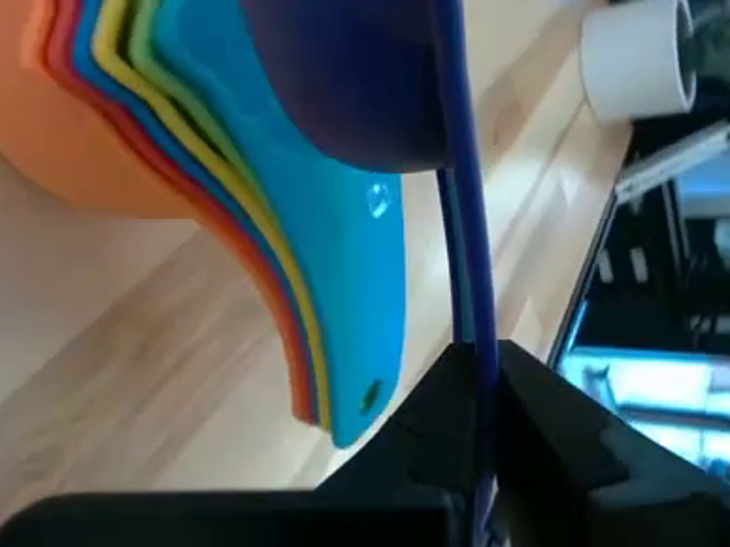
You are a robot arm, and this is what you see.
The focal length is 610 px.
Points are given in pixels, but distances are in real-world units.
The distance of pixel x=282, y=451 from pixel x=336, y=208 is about 11.3 cm.
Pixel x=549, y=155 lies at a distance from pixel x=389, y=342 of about 34.0 cm.
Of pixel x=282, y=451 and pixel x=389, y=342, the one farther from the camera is pixel x=282, y=451.
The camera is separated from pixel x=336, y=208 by 12.7 cm.
